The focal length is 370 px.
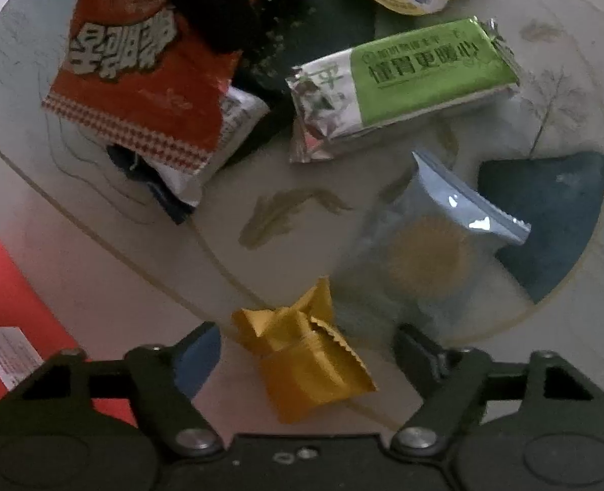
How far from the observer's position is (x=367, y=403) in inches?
6.48

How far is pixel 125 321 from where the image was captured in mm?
188

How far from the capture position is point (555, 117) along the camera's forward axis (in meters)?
0.160

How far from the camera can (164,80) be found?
0.112 m

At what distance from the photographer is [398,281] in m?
0.154

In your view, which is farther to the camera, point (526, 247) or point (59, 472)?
point (526, 247)

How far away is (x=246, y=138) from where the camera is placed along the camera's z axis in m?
0.184

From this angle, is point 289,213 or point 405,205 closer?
point 405,205

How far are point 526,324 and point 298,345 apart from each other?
4.31 inches

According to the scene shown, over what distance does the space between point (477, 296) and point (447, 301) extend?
0.019m

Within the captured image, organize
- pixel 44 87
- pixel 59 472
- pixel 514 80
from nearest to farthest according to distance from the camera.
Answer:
pixel 59 472
pixel 514 80
pixel 44 87

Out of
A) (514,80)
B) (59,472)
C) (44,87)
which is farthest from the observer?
(44,87)

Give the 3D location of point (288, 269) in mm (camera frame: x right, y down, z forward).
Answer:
(-7, 11, 176)

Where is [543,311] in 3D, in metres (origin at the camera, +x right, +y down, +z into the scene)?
(0.117, 0.033, 0.154)

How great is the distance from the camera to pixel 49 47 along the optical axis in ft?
0.737

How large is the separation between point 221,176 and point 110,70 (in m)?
0.082

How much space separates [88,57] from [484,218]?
177mm

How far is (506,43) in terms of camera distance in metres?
0.167

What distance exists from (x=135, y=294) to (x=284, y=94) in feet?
0.426

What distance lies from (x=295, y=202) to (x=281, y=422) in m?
0.102

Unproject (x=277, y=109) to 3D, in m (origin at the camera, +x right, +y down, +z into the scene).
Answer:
(-0.013, -0.067, 0.179)

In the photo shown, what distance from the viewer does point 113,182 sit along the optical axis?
0.197m

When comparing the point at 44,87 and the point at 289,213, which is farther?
the point at 44,87
